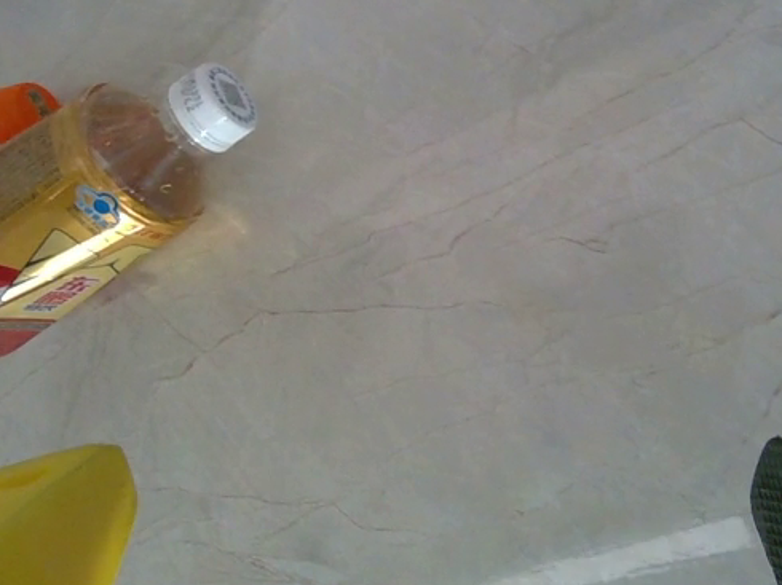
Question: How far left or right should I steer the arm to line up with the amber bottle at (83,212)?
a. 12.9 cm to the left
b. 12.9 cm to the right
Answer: a.

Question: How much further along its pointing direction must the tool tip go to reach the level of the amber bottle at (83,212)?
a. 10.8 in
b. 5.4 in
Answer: b.

